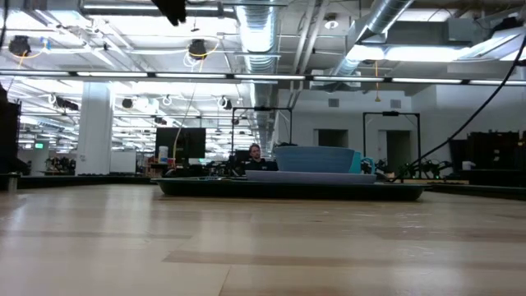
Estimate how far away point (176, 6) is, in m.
0.511
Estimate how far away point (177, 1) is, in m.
0.510
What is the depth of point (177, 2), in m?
0.509
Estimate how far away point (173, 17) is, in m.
0.547
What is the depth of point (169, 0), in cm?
49.8
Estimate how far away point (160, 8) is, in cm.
53.3
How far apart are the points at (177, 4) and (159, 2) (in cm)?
4.6
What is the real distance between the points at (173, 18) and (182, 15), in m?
0.032
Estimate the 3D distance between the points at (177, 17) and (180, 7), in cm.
1.8
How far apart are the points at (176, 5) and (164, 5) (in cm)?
4.2
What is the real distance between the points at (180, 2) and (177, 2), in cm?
0.5
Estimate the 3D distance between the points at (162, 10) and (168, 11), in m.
0.011
